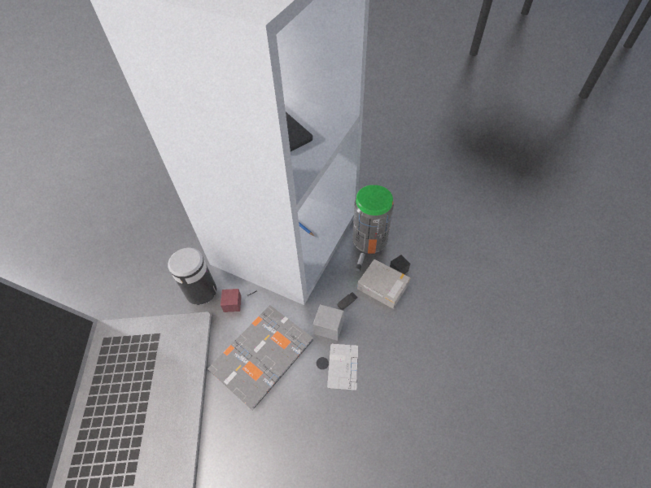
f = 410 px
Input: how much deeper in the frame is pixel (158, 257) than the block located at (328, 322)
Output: 6.2 in
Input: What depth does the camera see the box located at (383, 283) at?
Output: 33.6 in
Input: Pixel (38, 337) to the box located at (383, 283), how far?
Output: 25.2 in
